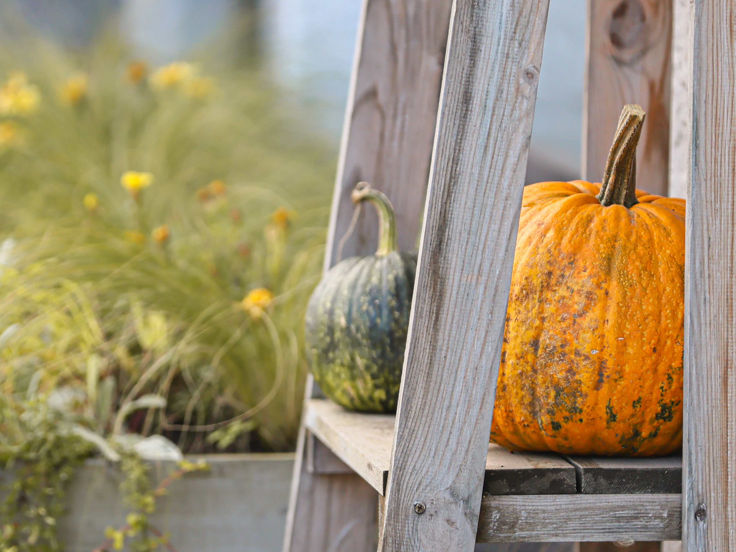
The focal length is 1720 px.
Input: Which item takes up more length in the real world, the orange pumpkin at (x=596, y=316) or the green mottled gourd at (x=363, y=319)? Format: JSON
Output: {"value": "orange pumpkin"}
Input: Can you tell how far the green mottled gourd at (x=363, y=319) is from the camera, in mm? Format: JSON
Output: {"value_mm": 1281}
